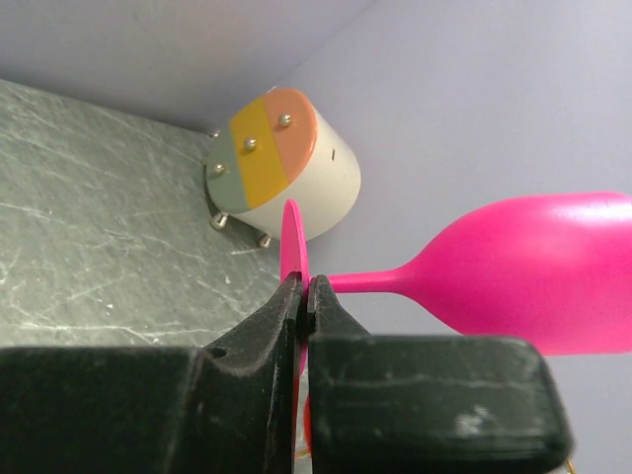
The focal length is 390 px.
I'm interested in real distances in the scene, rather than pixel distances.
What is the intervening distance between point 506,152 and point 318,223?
37.5 cm

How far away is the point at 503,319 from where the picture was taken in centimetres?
16.6

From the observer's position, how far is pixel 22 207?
1.347 ft

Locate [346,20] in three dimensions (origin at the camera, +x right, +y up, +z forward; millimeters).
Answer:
(46, 438, 789)

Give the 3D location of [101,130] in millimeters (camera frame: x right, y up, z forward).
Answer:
(-331, 154, 573)

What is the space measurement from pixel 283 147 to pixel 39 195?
33.9cm

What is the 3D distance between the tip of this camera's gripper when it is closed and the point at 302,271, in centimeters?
0.6

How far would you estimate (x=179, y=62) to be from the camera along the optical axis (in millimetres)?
654

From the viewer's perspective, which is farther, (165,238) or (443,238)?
(165,238)

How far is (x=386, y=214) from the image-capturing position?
0.816 m

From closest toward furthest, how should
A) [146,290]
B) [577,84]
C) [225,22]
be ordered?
[146,290] < [225,22] < [577,84]

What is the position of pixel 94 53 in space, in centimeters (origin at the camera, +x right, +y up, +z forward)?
(-32.9, 25.9, 55.1)

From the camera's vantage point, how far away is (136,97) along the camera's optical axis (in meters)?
0.676

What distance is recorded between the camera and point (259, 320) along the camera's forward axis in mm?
98

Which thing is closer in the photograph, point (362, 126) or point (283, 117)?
point (283, 117)

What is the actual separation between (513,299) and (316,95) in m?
0.771

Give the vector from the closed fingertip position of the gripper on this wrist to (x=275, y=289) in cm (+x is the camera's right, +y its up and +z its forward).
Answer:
(-9.1, -9.1, 60.3)

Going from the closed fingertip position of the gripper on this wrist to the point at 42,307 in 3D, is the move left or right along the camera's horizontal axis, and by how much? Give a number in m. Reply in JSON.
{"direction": "left", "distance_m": 0.272}

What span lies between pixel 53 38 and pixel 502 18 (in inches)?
28.48

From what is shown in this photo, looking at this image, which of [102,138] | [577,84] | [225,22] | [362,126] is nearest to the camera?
[102,138]

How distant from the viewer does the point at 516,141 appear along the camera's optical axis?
713mm

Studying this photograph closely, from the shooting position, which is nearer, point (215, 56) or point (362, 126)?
point (215, 56)

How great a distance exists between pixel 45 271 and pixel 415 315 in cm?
64.6

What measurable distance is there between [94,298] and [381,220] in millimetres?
555

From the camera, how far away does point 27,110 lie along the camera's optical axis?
48.2 cm

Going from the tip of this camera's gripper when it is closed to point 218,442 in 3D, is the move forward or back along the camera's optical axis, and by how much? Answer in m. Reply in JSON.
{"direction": "back", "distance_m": 0.109}

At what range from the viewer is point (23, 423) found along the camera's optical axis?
3.0 centimetres
